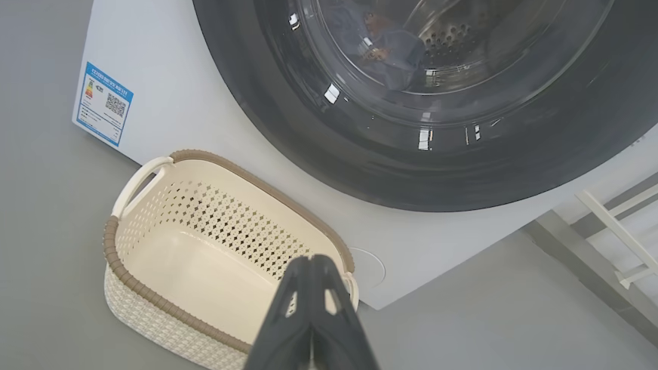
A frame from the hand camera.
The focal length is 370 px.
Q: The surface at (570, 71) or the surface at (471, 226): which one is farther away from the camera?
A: the surface at (471, 226)
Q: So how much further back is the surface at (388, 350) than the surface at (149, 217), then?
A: 6.2 inches
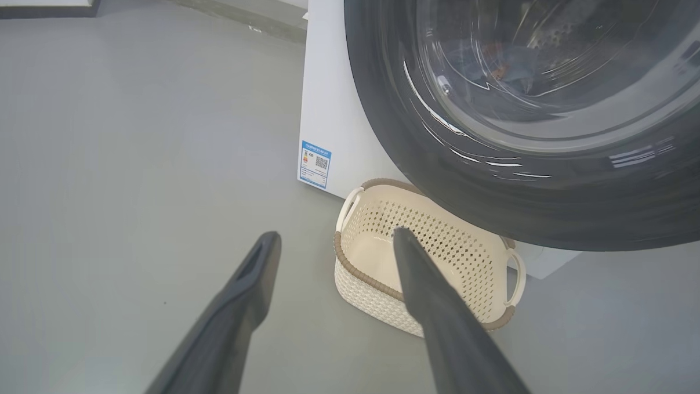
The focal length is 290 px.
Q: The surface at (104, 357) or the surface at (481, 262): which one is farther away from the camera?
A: the surface at (481, 262)
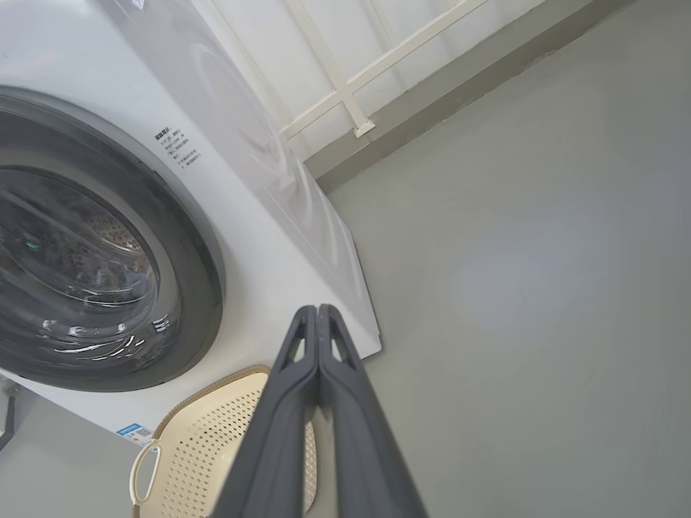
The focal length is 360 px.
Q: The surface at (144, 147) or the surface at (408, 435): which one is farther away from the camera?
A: the surface at (408, 435)
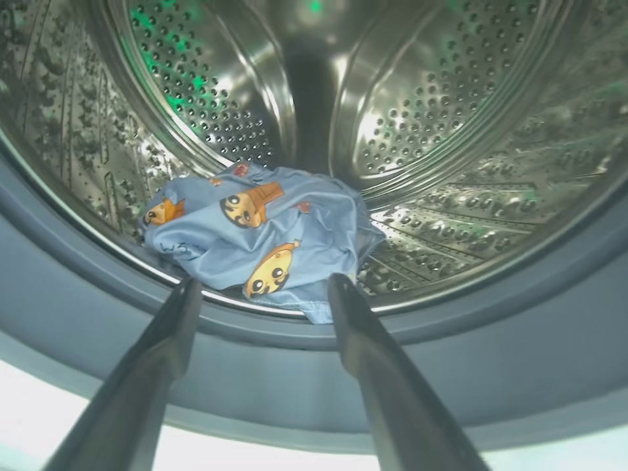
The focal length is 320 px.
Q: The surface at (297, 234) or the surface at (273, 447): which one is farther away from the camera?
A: the surface at (297, 234)
